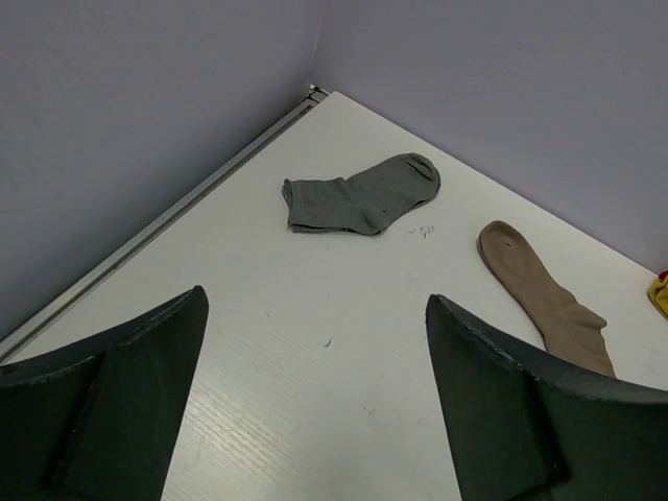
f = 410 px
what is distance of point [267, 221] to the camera 49.7 centimetres or so.
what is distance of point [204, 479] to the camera 33.4 centimetres or so.
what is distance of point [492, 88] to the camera 55.2 centimetres or so.
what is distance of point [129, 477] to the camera 9.5 centimetres or so.
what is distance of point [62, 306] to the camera 40.3 centimetres or so.
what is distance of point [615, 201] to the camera 56.8 centimetres or so.
